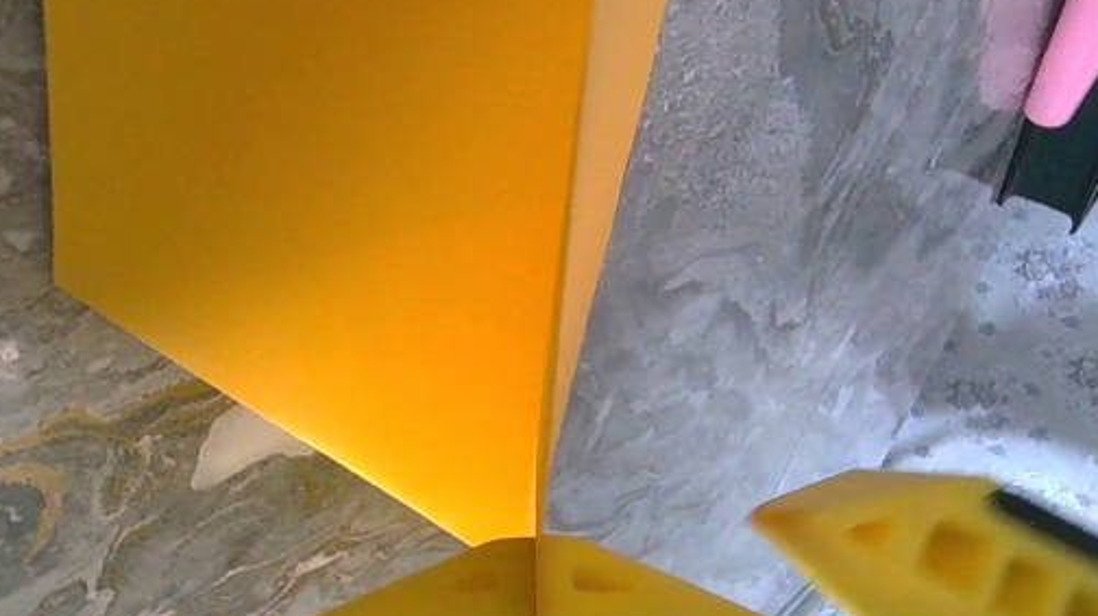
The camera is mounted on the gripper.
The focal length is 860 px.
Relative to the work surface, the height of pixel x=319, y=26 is 0.03m.
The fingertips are 0.05m off the work surface.
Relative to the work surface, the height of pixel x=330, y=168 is 0.03m.
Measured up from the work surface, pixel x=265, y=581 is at 0.00m.
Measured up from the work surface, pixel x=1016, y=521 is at 0.08m.
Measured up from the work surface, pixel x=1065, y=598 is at 0.10m.
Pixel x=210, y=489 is 0.00m above the work surface.
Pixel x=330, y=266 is 0.03m above the work surface.
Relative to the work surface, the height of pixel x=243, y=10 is 0.02m.
